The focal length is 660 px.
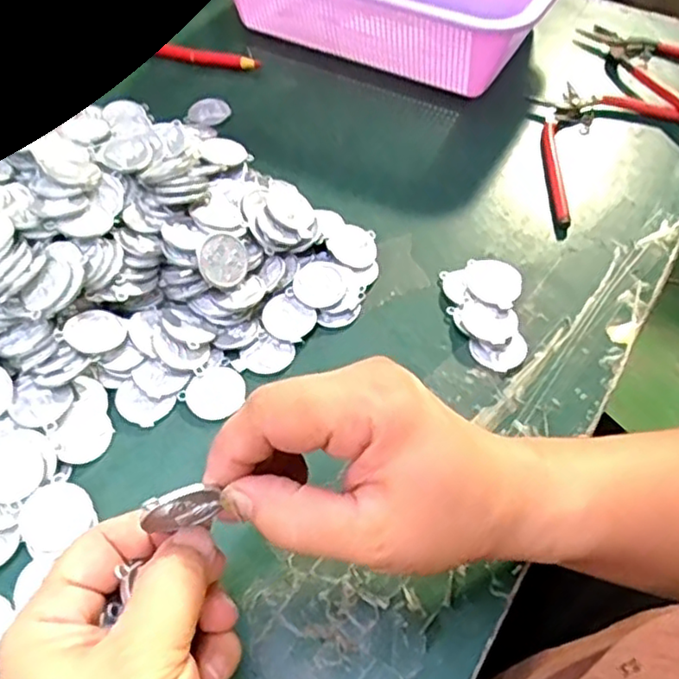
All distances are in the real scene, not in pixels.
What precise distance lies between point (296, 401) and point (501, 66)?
0.36 metres

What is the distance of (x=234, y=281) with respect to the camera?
1.171ft

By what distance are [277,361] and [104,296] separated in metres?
0.10

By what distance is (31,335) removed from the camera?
1.083 feet

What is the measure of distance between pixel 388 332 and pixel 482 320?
52 mm

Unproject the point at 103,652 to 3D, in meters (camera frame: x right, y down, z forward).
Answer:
(-0.069, 0.091, 0.193)

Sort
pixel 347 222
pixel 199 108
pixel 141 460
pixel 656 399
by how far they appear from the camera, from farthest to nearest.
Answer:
pixel 656 399, pixel 199 108, pixel 347 222, pixel 141 460

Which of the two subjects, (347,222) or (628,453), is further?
(347,222)

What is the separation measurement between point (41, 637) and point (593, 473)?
193 mm

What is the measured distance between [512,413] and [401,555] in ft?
0.48

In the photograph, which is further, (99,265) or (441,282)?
(441,282)

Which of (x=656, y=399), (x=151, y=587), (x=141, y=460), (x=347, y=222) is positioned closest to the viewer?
(x=151, y=587)

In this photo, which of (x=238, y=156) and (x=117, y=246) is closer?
(x=117, y=246)

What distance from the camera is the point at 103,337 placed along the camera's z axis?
33.5 centimetres

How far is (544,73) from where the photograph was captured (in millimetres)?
528

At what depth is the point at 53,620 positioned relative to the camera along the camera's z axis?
8.21 inches

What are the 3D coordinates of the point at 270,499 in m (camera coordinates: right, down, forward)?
(-0.022, 0.052, 0.216)

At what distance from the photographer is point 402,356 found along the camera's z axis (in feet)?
1.18

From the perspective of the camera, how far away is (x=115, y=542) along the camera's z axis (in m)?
0.23

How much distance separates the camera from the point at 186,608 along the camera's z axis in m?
0.21

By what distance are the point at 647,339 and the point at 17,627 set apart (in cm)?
127.6

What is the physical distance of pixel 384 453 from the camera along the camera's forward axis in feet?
0.70

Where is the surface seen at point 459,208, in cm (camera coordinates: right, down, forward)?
(7.7, -8.4, 42.5)
